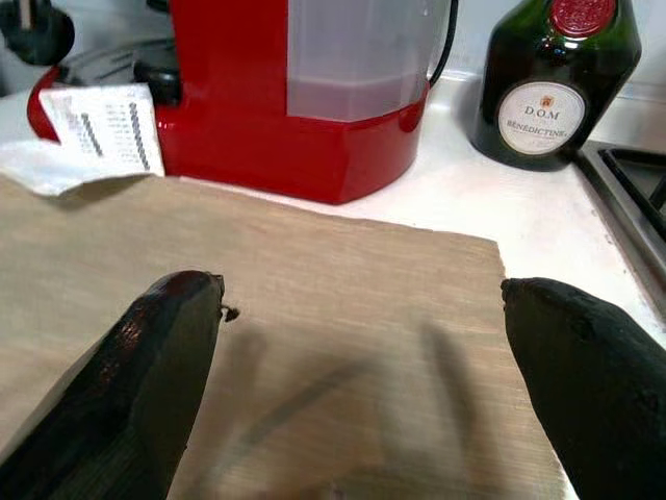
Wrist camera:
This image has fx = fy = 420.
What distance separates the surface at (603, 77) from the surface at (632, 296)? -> 15.1 cm
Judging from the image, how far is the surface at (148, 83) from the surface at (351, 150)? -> 12.5 cm
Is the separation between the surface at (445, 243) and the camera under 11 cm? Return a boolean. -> false
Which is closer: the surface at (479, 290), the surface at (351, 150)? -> the surface at (479, 290)
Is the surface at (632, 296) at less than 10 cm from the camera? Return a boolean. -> false
